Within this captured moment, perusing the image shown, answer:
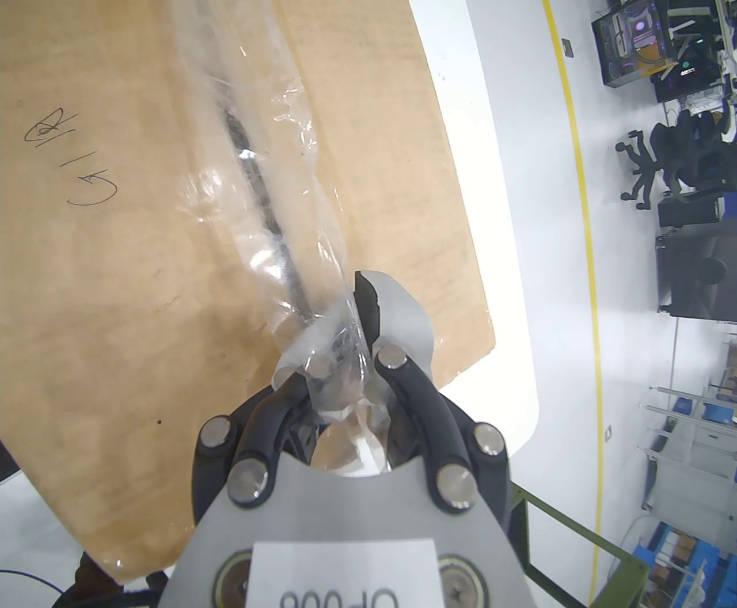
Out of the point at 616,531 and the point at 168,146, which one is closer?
the point at 168,146

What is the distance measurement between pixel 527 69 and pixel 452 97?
1.64 m

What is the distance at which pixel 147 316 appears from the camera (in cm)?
10.3

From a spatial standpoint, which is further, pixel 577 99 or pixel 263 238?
pixel 577 99

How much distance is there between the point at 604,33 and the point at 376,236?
308.3 cm

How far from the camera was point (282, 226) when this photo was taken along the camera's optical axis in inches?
4.70

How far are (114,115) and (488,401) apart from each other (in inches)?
20.57

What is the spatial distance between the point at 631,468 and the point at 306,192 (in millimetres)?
4280

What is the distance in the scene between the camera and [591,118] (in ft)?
5.83

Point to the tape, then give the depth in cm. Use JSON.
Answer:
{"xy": [270, 190], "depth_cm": 11.7}

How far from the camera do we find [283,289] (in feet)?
0.39

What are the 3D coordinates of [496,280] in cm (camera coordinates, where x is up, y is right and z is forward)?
(2.0, 22.2, 43.5)

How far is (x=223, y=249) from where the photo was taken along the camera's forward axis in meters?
0.11

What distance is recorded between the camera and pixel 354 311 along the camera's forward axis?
112mm

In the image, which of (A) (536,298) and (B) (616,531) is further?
(B) (616,531)

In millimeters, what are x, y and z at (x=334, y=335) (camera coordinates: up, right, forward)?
(-15, -8, 100)

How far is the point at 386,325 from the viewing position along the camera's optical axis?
0.10 metres

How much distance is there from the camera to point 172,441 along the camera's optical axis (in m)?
0.11
